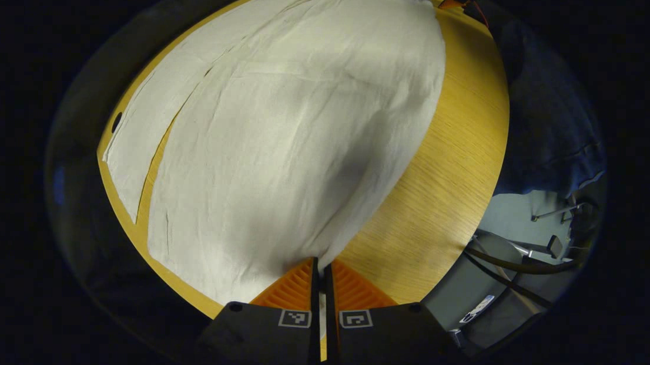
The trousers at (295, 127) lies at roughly 0.13 metres from the camera.
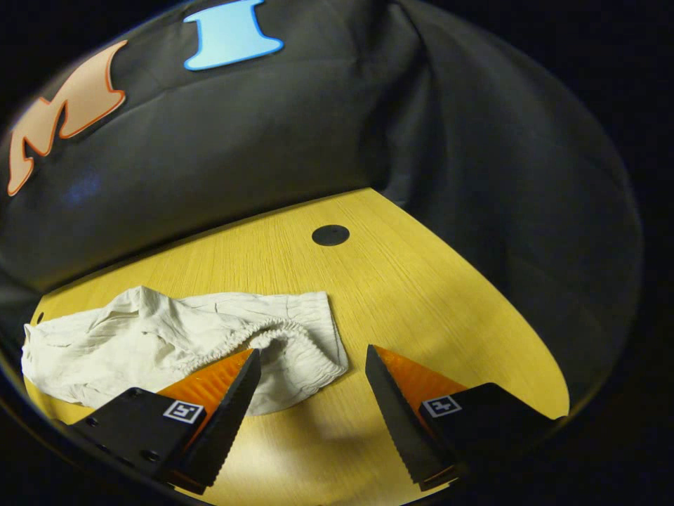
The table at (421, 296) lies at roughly 0.21 metres from the camera.
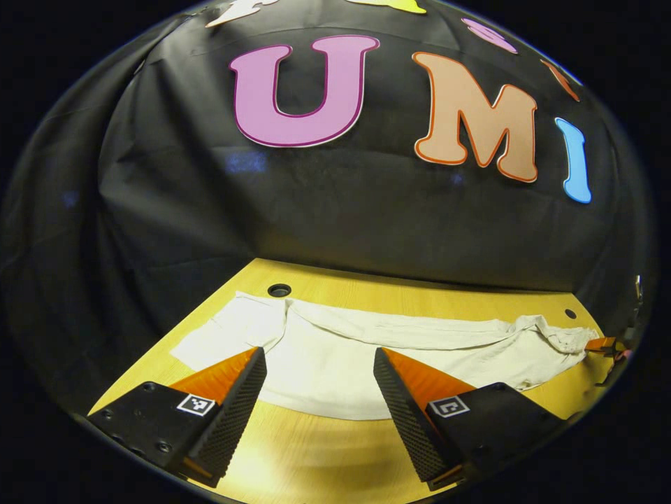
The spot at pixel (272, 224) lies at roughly 0.50 metres from the camera.
